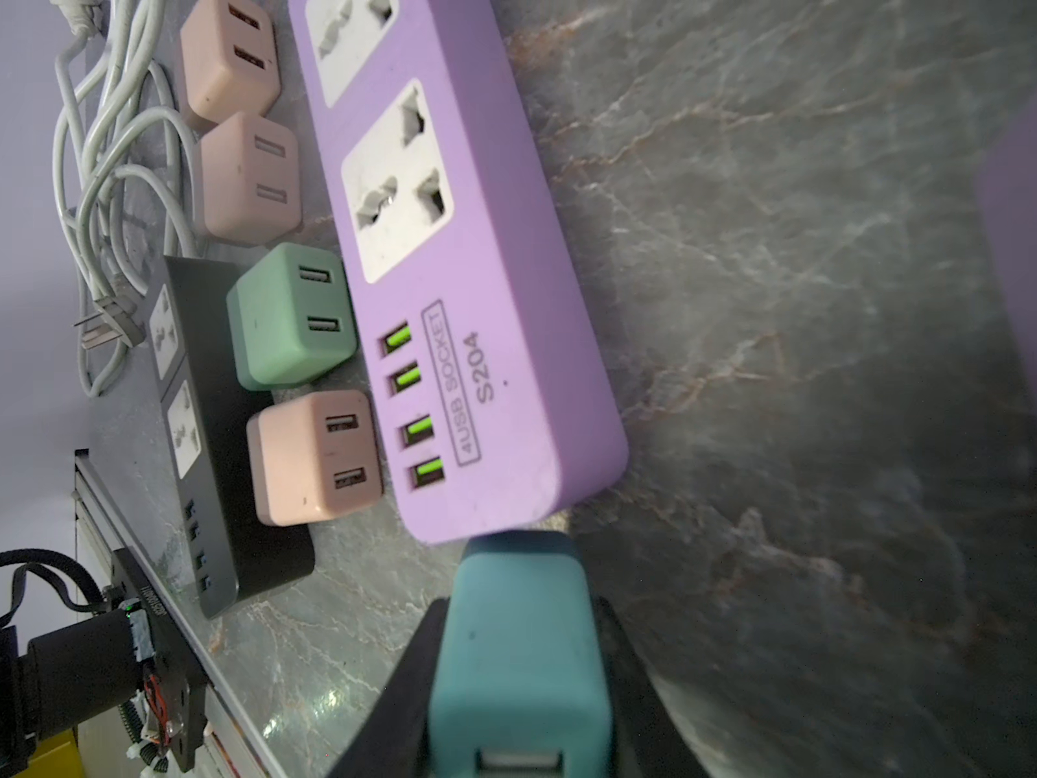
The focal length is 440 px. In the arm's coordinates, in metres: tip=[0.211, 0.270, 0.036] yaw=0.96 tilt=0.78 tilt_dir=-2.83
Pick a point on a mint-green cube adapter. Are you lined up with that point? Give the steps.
Mint-green cube adapter: at (291, 319)
Spot straight below the gripper: (570, 579)
Error right in the image ≈ -0.094 m
Error up in the image ≈ 0.067 m
Image right, in the arm's axes = (cos(yaw), sin(yaw)) = (cos(0.96), sin(0.96)) = (0.574, 0.819)
Image up, in the arm's axes = (-sin(yaw), cos(yaw)) = (-0.819, 0.574)
Move = error right × image right + error up × image up = -0.094 × (0.574, 0.819) + 0.067 × (-0.819, 0.574) = (-0.109, -0.039) m
Goal = tip + move = (0.211, 0.270) + (-0.109, -0.039) = (0.102, 0.231) m
Length of the move = √((-0.109)² + (-0.039)²) = 0.116 m
Lined up (within 0.02 m)? 0.116 ≥ 0.02, so no
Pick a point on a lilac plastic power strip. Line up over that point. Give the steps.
Lilac plastic power strip: at (512, 393)
Spot straight below the gripper: (570, 579)
Error right in the image ≈ 0.005 m (measured parallel to the ground, though from here the point appears left of the landing spot)
Error up in the image ≈ 0.046 m
Image right, in the arm's axes = (cos(yaw), sin(yaw)) = (cos(0.96), sin(0.96)) = (0.574, 0.819)
Image up, in the arm's axes = (-sin(yaw), cos(yaw)) = (-0.819, 0.574)
Move = error right × image right + error up × image up = 0.005 × (0.574, 0.819) + 0.046 × (-0.819, 0.574) = (-0.035, 0.030) m
Goal = tip + move = (0.211, 0.270) + (-0.035, 0.030) = (0.176, 0.300) m
Length of the move = √((-0.035)² + 0.030²) = 0.046 m
Lined up to begin with (within 0.02 m)? 0.046 ≥ 0.02, so no
